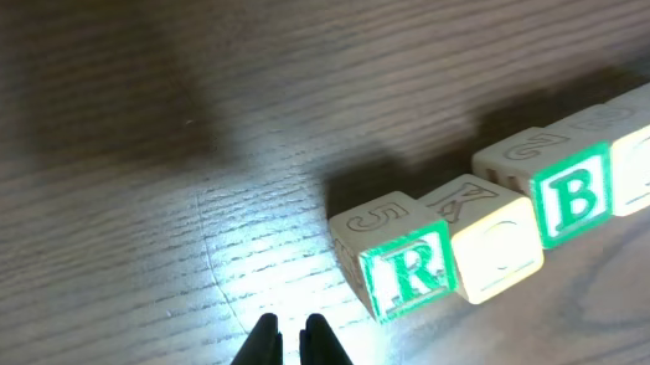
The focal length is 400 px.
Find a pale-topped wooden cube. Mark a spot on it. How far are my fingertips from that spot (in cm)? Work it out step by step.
Where the fingertips would meet: pixel (284, 337), depth: about 9.5 cm
Pale-topped wooden cube: pixel (546, 163), depth: about 12.9 cm
Ahead = object depth - fingertip depth = 12.9 - 9.5 = 3.4 cm
Right of the fingertips: about 8.4 cm
Down from the fingertips: about -4.4 cm
Distance = sqrt(ahead^2 + right^2 + down^2) = sqrt(3.4^2 + 8.4^2 + (-4.4)^2) = 10.1 cm
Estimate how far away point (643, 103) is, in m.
0.147
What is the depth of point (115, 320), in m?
0.140
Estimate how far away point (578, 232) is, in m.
0.137
